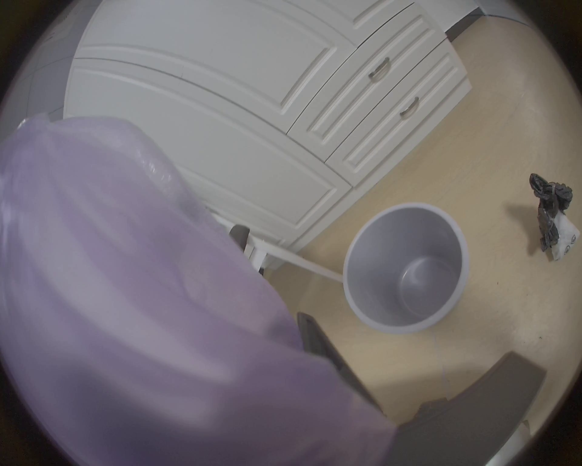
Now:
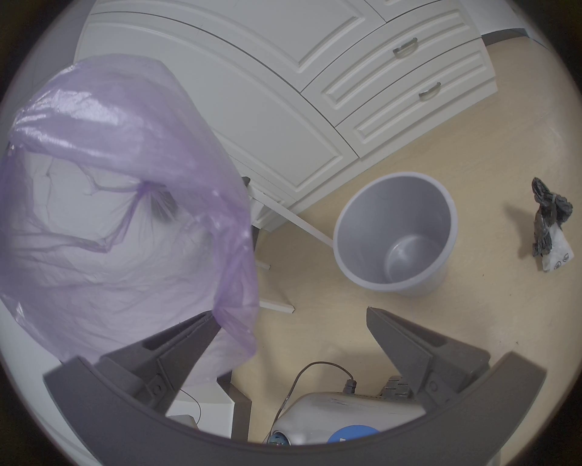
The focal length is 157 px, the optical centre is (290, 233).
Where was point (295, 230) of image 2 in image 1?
[300, 267]
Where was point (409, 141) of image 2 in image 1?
[398, 161]
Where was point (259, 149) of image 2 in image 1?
[254, 193]
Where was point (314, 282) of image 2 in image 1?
[328, 320]
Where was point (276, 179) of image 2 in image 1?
[275, 219]
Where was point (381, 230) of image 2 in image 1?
[388, 261]
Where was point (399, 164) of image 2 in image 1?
[393, 186]
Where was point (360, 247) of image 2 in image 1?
[371, 284]
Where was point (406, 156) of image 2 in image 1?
[398, 177]
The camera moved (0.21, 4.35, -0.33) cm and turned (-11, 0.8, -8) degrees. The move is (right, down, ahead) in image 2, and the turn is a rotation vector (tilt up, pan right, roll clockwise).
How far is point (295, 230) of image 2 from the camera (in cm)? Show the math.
In image 1: (300, 267)
Lens distortion: small
With the camera's turn undone = (300, 267) rotated by (11, -0.8, 8) degrees = (295, 237)
Disparity in y = 237 - 230 = 7 px, too small to triangulate
Depth by eye ≈ 92.6 cm
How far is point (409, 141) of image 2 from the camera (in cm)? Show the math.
In image 1: (398, 161)
Lens distortion: too large to triangulate
Depth by eye ≈ 51.4 cm
